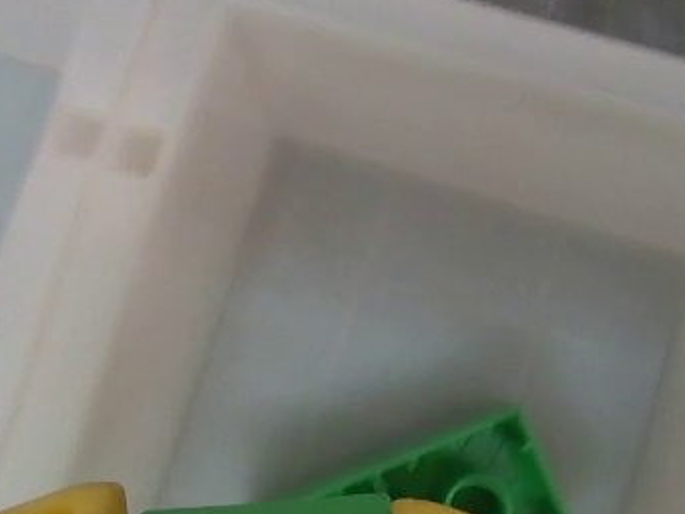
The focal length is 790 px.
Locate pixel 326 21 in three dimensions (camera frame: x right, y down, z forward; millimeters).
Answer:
(-2, -34, 113)

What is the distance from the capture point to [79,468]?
111 mm

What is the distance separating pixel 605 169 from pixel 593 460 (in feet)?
0.247

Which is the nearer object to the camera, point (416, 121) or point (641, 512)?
point (416, 121)

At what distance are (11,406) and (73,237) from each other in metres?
0.025

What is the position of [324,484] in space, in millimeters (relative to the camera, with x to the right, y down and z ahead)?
(-4, 52, 180)

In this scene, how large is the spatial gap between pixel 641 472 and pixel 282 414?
0.080 metres

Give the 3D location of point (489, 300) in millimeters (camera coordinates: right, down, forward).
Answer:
(33, 10, 183)

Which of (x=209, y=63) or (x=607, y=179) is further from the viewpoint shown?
(x=607, y=179)

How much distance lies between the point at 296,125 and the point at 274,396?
0.062 m

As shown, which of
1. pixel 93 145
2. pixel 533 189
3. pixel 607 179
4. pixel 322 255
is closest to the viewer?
pixel 93 145

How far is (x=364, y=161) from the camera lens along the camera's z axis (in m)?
0.184

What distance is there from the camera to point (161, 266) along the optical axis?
0.384 feet

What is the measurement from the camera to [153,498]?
0.174 m

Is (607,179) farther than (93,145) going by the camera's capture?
Yes

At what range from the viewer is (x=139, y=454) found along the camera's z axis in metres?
0.149

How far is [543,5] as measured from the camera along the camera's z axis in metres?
0.194

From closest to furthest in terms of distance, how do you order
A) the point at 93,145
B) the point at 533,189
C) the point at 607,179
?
the point at 93,145, the point at 607,179, the point at 533,189

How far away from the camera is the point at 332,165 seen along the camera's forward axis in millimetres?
186

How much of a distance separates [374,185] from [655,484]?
8.8 cm

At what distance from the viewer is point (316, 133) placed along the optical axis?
0.566ft

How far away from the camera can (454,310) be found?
18.3 centimetres
